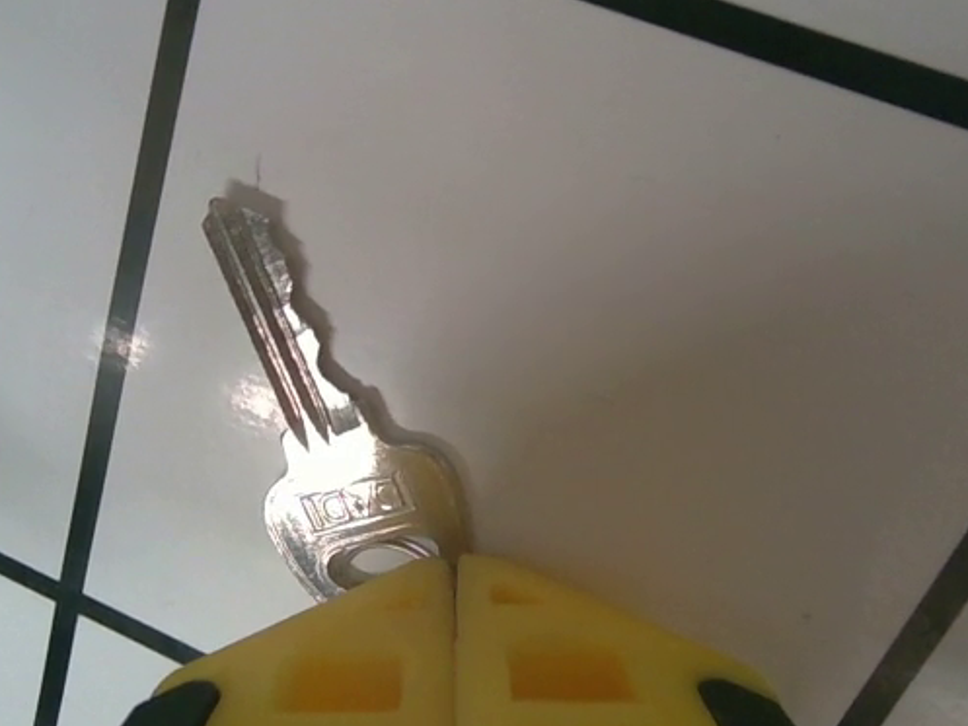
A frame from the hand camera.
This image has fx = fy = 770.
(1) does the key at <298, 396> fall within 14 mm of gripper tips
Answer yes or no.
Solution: no
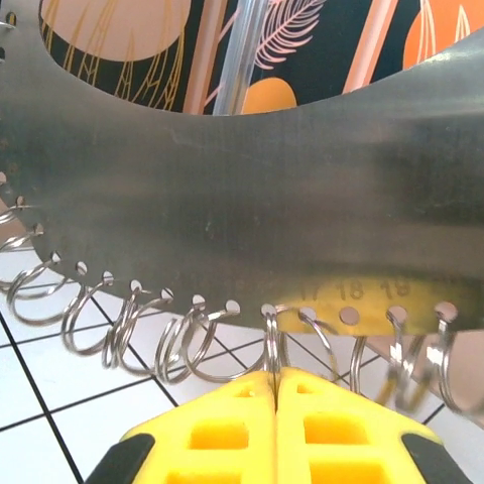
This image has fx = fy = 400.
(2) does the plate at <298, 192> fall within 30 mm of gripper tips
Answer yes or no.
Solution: no
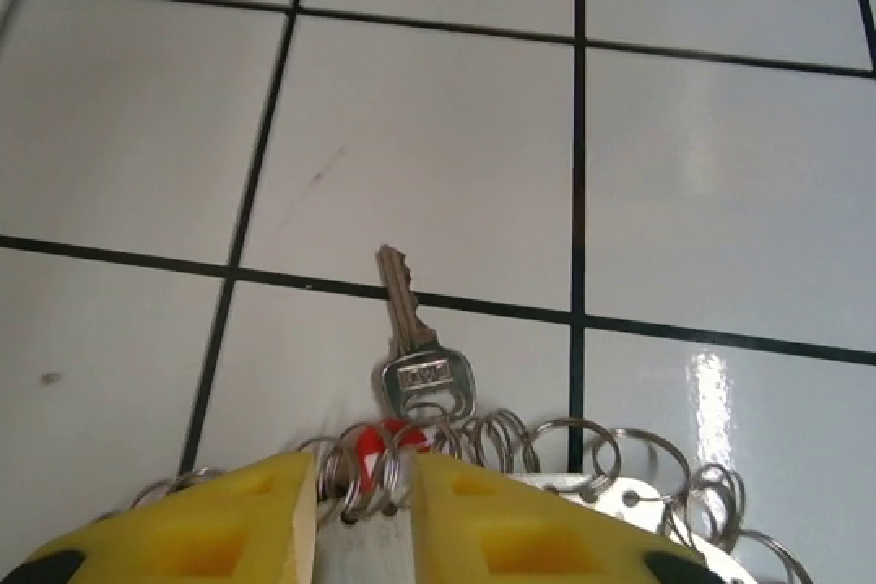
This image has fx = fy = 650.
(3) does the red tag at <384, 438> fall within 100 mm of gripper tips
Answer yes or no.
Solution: yes
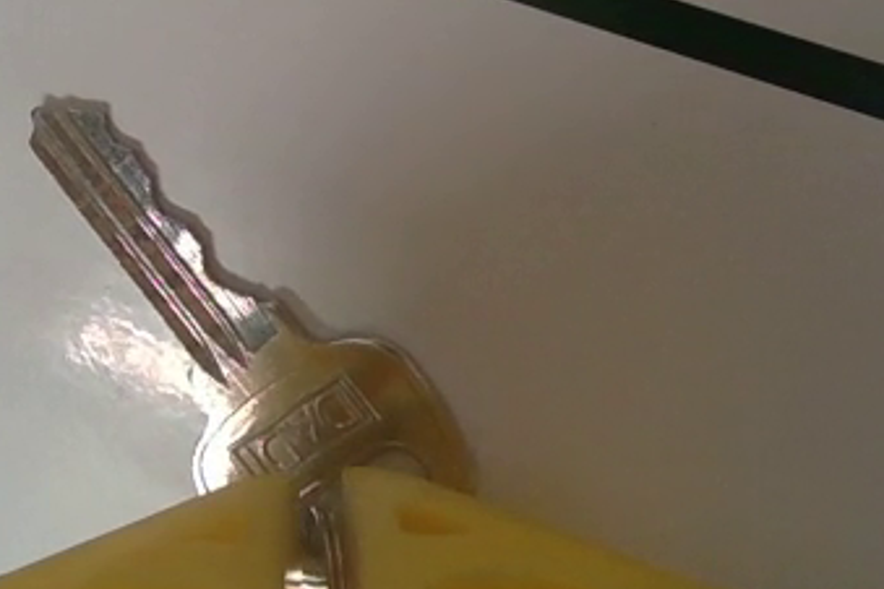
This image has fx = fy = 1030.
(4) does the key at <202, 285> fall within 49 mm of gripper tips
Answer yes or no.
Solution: yes
